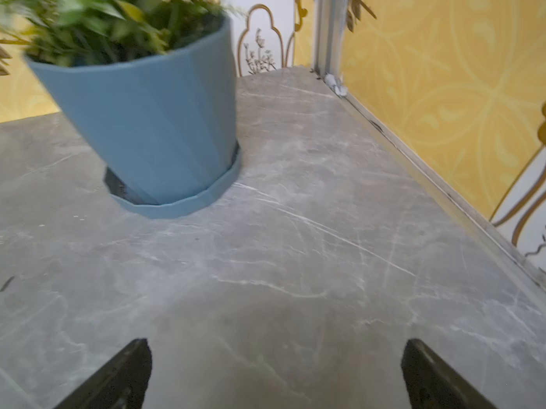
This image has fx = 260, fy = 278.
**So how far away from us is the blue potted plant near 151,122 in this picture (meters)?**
The depth is 0.170 meters.

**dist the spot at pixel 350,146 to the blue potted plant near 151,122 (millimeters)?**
My estimate is 226 millimeters.

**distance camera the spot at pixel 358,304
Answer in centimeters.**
19.0 centimeters.

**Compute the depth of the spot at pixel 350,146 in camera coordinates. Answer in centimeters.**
About 31.6 centimeters from the camera.

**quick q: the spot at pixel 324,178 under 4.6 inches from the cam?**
No

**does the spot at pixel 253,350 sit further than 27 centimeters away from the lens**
No

